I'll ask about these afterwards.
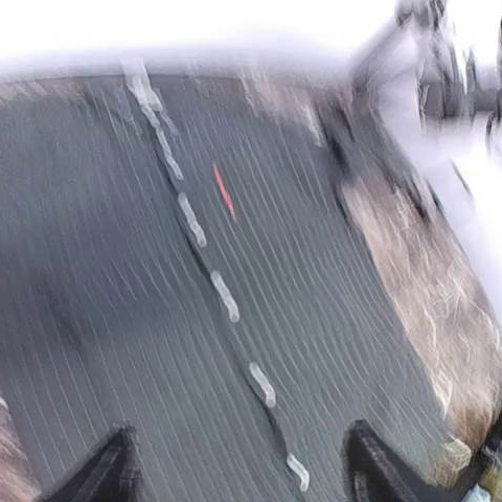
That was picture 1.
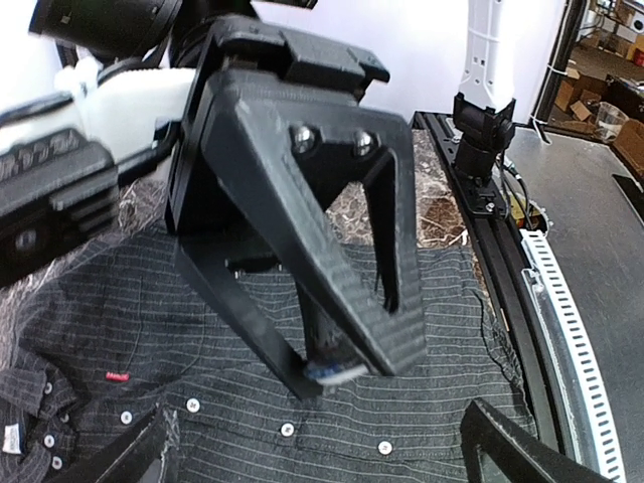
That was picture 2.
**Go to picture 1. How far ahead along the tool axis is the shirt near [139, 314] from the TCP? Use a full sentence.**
Looking down the gripper's axis, the fingertips are behind the shirt near [139, 314] by 18.2cm.

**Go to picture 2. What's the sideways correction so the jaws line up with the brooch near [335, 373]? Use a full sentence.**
Taken left-right from the claw, the brooch near [335, 373] is located 0.4cm right.

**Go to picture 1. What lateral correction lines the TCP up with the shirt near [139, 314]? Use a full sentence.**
Measured sideways from the fingers, the position of the shirt near [139, 314] is 8.3cm left.

